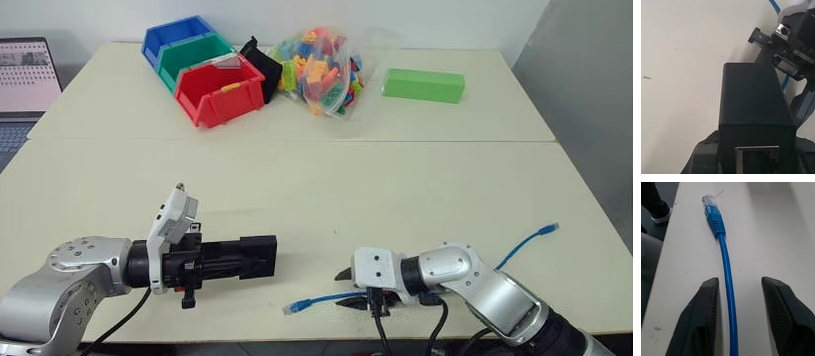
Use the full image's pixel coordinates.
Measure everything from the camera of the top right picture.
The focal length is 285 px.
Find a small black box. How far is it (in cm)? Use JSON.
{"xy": [756, 160], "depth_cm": 7.6}
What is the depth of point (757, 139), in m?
0.074
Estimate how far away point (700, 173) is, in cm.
7.1
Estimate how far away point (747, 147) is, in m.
0.075
